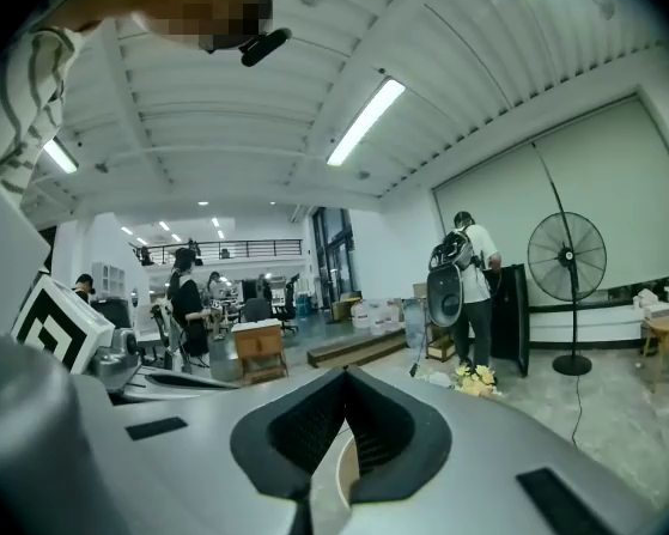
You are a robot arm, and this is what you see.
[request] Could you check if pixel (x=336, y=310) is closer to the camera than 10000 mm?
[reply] Yes
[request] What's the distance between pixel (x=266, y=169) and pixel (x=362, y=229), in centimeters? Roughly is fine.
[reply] 263
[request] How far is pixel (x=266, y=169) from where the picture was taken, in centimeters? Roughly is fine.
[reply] 233
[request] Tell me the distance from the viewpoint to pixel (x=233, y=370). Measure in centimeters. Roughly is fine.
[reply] 209
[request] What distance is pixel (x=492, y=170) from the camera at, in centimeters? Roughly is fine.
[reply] 184
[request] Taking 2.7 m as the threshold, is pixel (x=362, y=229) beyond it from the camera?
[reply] Yes
